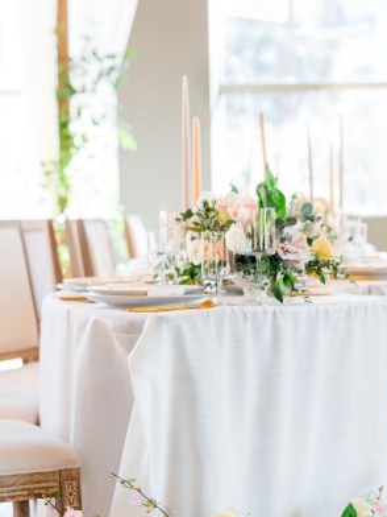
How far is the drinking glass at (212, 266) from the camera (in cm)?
298.8
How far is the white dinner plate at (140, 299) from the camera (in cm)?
286.3
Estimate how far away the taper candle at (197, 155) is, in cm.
336.5
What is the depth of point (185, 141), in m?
3.23
